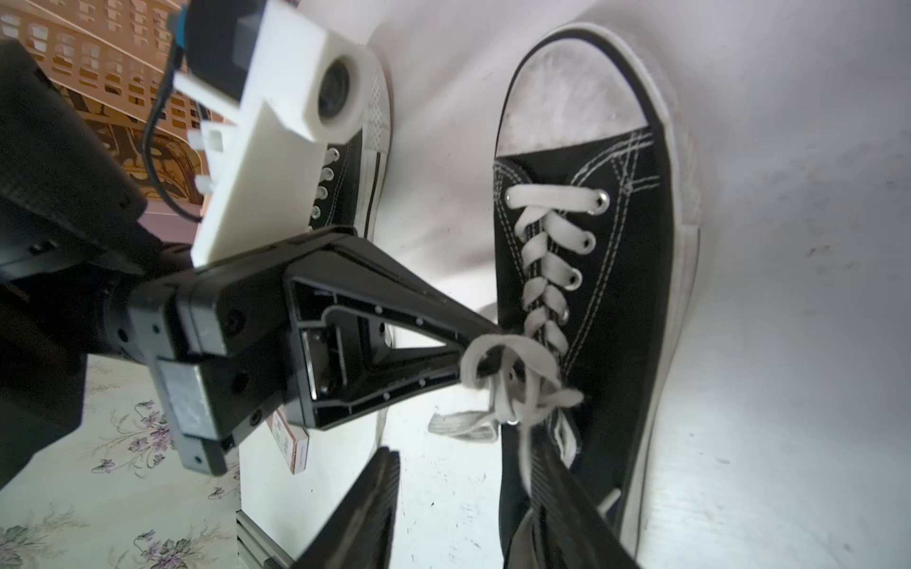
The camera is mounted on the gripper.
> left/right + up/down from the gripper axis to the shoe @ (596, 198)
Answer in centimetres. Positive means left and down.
[-5.6, -5.8]
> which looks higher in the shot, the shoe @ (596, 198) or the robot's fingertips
the shoe @ (596, 198)
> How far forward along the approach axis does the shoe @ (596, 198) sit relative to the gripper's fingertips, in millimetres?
70
